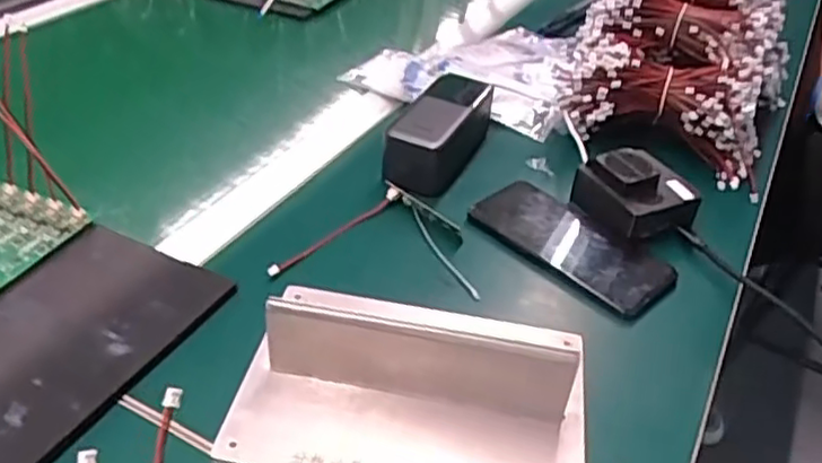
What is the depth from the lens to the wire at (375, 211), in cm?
56.6
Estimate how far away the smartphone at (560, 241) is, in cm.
56.8
